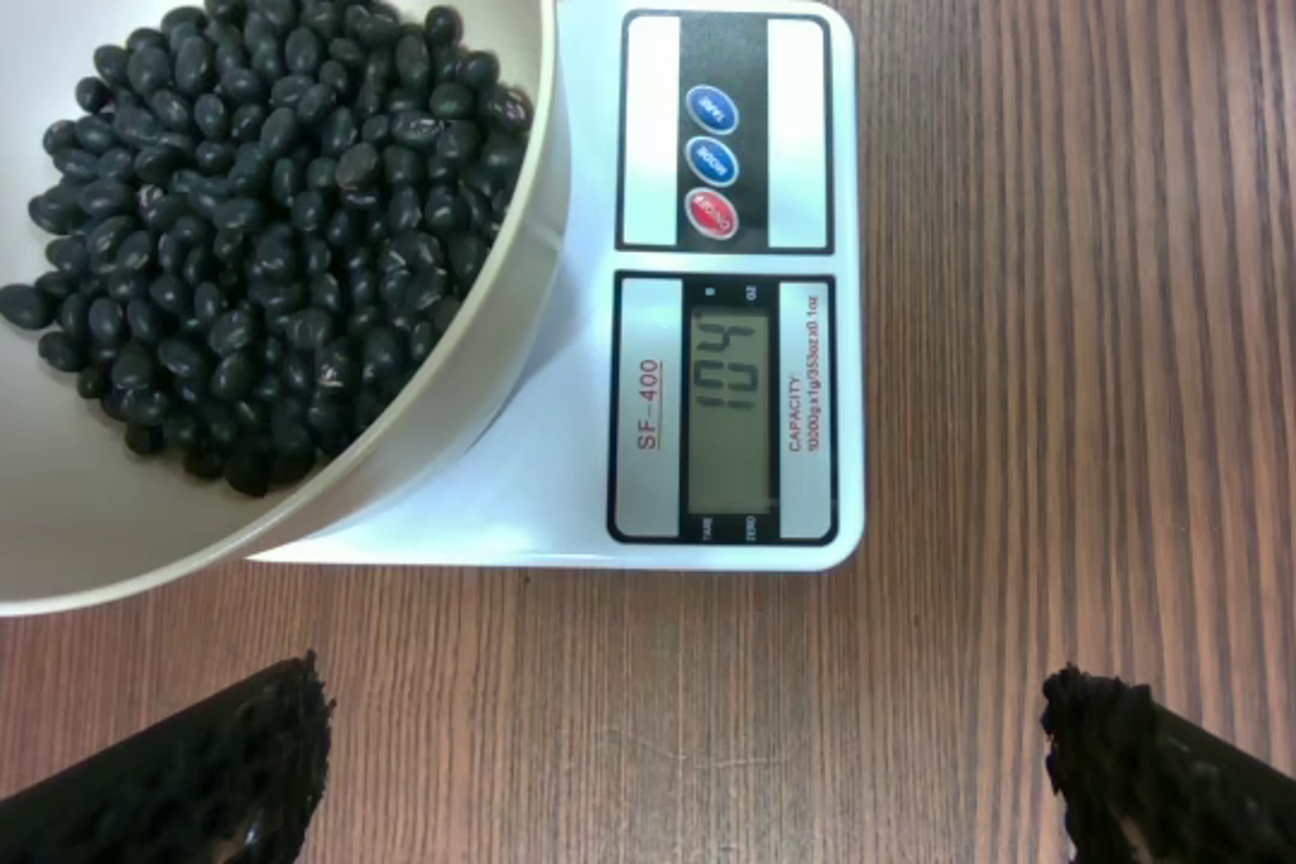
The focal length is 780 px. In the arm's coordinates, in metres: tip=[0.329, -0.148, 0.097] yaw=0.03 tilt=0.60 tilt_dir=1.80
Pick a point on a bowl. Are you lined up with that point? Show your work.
Bowl: at (78, 524)
Where the gripper would land, going straight down: (760, 620)
Gap right in the image: about -0.134 m
Gap up in the image: about 0.022 m
Image right, in the arm's axes = (cos(yaw), sin(yaw)) = (cos(0.03), sin(0.03)) = (1.000, 0.030)
Image up, in the arm's axes = (-sin(yaw), cos(yaw)) = (-0.030, 1.000)
Move = gap right * image right + gap up * image up = -0.134 * (1.000, 0.030) + 0.022 * (-0.030, 1.000) = (-0.135, 0.018) m
Goal = tip + move = (0.329, -0.148) + (-0.135, 0.018) = (0.194, -0.130) m
Distance to move = sqrt((-0.135)^2 + 0.018^2) = 0.136 m
Lined up (within 0.02 m)? 0.136 >= 0.02, so no
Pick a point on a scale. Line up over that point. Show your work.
Scale: at (666, 457)
Where the gripper would land, going straight down: (760, 620)
Gap right in the image: about -0.022 m
Gap up in the image: about 0.041 m
Image right, in the arm's axes = (cos(yaw), sin(yaw)) = (cos(0.03), sin(0.03)) = (1.000, 0.030)
Image up, in the arm's axes = (-sin(yaw), cos(yaw)) = (-0.030, 1.000)
Move = gap right * image right + gap up * image up = -0.022 * (1.000, 0.030) + 0.041 * (-0.030, 1.000) = (-0.023, 0.040) m
Goal = tip + move = (0.329, -0.148) + (-0.023, 0.040) = (0.306, -0.108) m
Distance to move = sqrt((-0.023)^2 + 0.040^2) = 0.046 m
Already lined up (within 0.02 m)? 0.046 >= 0.02, so no
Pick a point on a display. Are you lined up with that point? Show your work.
Display: at (730, 332)
Where the gripper would land, going straight down: (760, 620)
Gap right in the image: about -0.006 m
Gap up in the image: about 0.072 m
Image right, in the arm's axes = (cos(yaw), sin(yaw)) = (cos(0.03), sin(0.03)) = (1.000, 0.030)
Image up, in the arm's axes = (-sin(yaw), cos(yaw)) = (-0.030, 1.000)
Move = gap right * image right + gap up * image up = -0.006 * (1.000, 0.030) + 0.072 * (-0.030, 1.000) = (-0.008, 0.072) m
Goal = tip + move = (0.329, -0.148) + (-0.008, 0.072) = (0.321, -0.076) m
Distance to move = sqrt((-0.008)^2 + 0.072^2) = 0.072 m
Lined up (within 0.02 m)? 0.072 >= 0.02, so no
